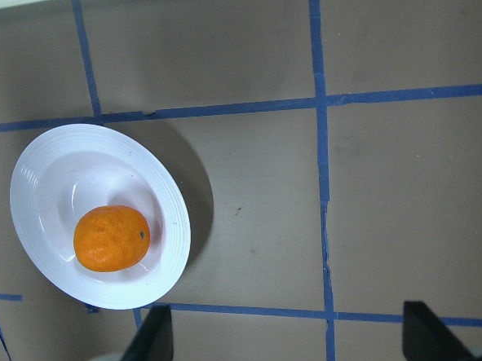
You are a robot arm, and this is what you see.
Along the direction of approach, how far does the orange lie ahead of the tips? Answer in cm. 22.4
Depth reading at the white round plate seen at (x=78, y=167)? Answer in cm. 42.1
Does the end effector need a leftward or rightward shift to align with the white round plate? left
